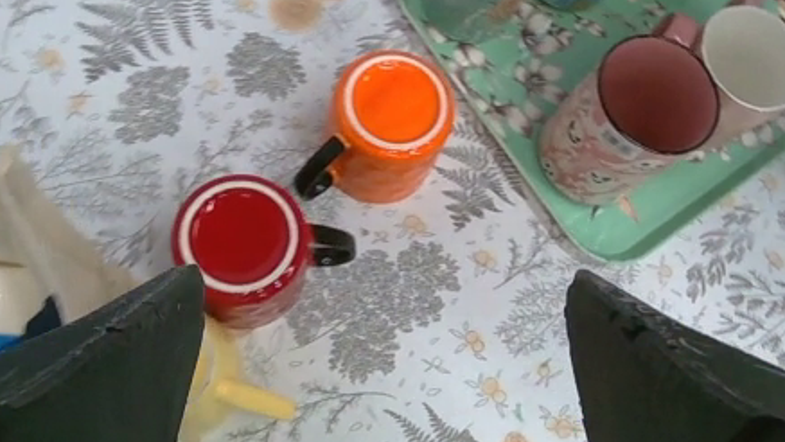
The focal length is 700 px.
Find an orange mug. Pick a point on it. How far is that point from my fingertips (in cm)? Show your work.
Where the fingertips would meet: at (379, 286), depth ~ 14.9 cm
Orange mug: at (392, 103), depth ~ 46.8 cm
Ahead = object depth - fingertip depth = 46.8 - 14.9 = 31.9 cm
Right of the fingertips ~ 0.4 cm
Down from the fingertips ~ -8.1 cm
Distance = sqrt(ahead**2 + right**2 + down**2) = sqrt(31.9**2 + 0.4**2 + (-8.1)**2) = 32.9 cm
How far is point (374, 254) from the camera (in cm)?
52.0
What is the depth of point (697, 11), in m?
0.634
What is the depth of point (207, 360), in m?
0.378
